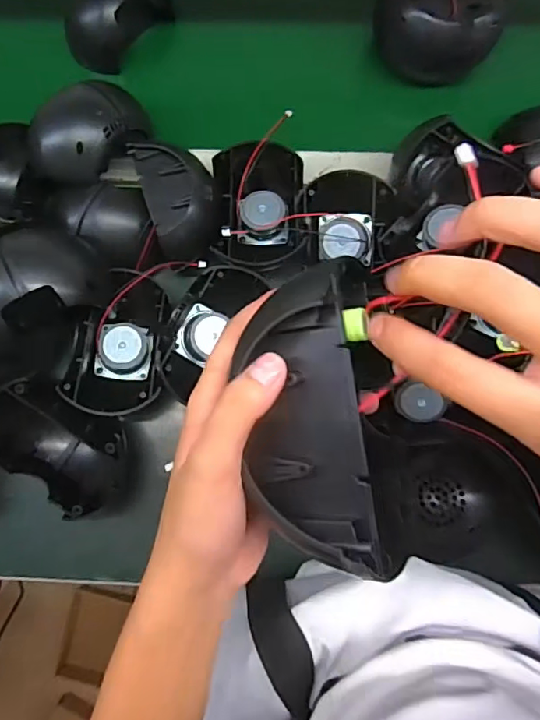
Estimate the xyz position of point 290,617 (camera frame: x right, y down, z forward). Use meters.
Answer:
(0.011, 0.163, 0.368)

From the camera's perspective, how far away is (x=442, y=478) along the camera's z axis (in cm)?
46.6

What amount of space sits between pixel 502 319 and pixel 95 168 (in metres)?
0.430

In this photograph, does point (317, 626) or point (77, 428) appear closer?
point (317, 626)

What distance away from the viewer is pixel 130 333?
1.615ft

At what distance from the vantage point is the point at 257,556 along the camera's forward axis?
10.33 inches

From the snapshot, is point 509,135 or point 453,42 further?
point 509,135

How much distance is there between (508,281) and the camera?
168 millimetres

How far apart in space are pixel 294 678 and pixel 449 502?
19.0 centimetres

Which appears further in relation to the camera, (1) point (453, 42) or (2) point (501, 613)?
(1) point (453, 42)

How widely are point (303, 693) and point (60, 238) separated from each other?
399mm

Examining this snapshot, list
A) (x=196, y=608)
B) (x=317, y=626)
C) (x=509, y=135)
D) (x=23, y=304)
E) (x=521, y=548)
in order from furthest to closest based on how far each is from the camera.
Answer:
(x=509, y=135)
(x=521, y=548)
(x=23, y=304)
(x=317, y=626)
(x=196, y=608)

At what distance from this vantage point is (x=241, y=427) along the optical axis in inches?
8.46

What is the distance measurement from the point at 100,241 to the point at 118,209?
38mm

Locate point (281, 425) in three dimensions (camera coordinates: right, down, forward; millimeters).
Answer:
(4, 27, 236)

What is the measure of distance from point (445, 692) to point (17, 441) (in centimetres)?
38.6

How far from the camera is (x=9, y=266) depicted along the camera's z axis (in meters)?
0.410

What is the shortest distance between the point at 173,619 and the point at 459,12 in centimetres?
58.2

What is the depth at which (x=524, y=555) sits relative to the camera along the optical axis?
1.616 feet

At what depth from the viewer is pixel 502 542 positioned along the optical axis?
490 millimetres

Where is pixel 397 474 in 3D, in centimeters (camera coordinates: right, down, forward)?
(6.1, 5.4, 27.4)

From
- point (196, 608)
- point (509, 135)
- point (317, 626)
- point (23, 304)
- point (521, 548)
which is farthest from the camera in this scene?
point (509, 135)

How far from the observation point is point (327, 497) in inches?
9.09
